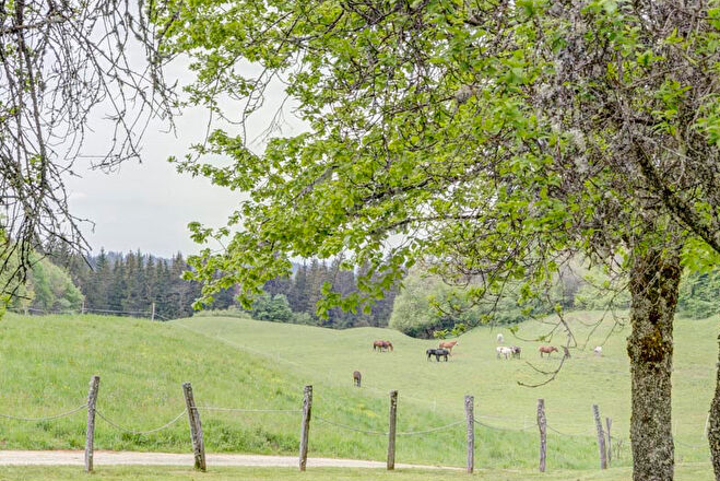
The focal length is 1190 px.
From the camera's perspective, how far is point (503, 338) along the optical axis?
68.0 m

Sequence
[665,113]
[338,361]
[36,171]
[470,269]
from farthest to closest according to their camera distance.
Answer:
1. [338,361]
2. [470,269]
3. [36,171]
4. [665,113]

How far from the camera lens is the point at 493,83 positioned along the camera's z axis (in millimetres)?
8932

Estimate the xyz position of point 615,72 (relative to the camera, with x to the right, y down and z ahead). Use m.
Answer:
(1.81, -1.19, 8.29)

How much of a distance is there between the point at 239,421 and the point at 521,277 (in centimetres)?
2030

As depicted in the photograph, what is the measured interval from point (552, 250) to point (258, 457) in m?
17.4

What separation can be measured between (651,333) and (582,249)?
5.70m

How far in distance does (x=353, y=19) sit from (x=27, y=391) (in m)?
24.9

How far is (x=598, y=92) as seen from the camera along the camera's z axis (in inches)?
335

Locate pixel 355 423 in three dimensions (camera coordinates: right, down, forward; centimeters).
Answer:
(-9, 554, 3595)

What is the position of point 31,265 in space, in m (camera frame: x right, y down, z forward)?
(-2.81, 0.22, 10.66)

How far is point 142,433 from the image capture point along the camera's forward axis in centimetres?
2976

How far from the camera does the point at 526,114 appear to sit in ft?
25.0

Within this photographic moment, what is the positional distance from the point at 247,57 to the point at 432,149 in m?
1.90

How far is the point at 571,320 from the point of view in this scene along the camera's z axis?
66.6 meters

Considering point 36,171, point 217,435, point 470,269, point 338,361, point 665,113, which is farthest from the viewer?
point 338,361

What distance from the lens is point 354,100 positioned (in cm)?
1102

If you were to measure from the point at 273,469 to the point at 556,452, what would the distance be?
14472mm

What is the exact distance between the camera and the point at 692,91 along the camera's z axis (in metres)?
8.54

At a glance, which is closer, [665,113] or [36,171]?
[665,113]

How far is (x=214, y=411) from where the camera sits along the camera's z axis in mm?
33572

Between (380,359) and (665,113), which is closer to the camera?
(665,113)
